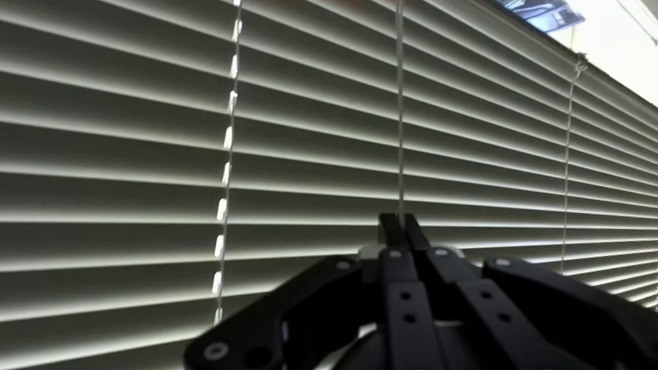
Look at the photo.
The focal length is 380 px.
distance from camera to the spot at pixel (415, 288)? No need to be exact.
~10 centimeters

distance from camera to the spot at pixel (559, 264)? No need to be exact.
~64 centimeters

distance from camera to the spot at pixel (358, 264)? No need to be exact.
~12 centimeters

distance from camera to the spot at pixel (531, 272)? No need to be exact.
~12 centimeters

